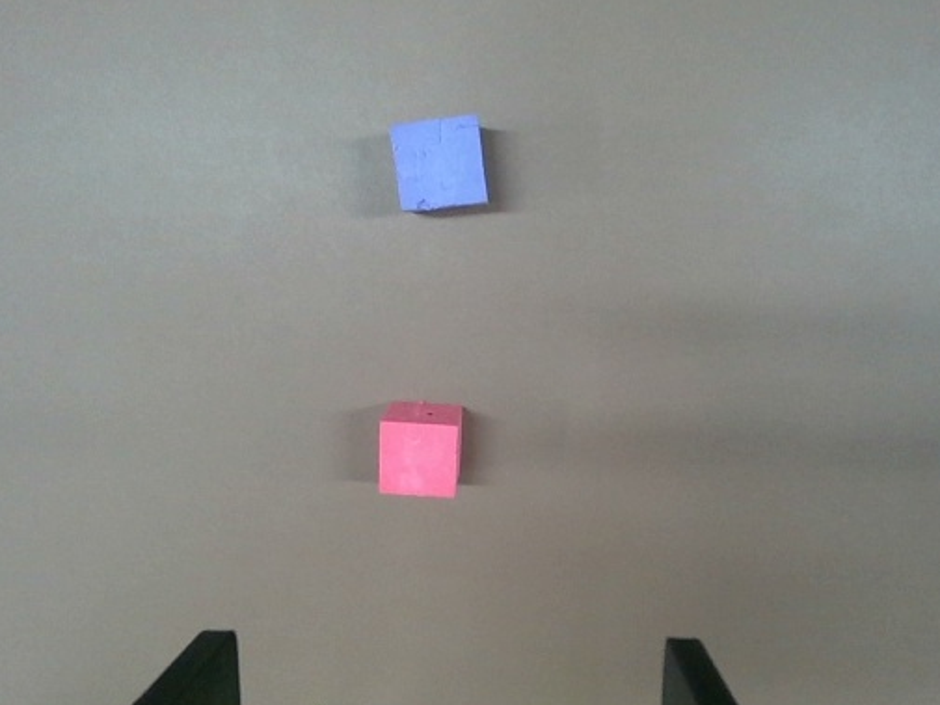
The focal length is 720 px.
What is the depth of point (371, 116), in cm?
54.9
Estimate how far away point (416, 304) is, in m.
0.583
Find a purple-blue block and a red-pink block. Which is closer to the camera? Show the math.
Purple-blue block: pixel (440, 151), depth: about 50.0 cm
Red-pink block: pixel (419, 434), depth: about 55.1 cm
Compare the depths: 50.0 < 55.1
Answer: purple-blue block
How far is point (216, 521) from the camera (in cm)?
63.1
